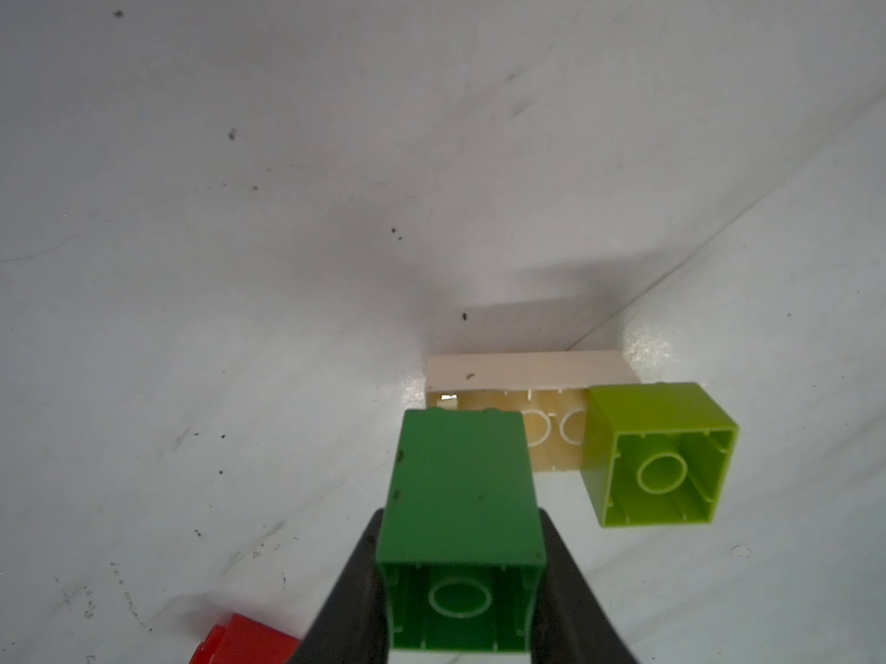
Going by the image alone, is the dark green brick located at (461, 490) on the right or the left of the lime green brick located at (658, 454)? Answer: left
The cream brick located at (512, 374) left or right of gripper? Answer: right
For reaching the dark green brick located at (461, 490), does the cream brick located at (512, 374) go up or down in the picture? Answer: down
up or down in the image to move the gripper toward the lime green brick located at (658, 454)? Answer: up
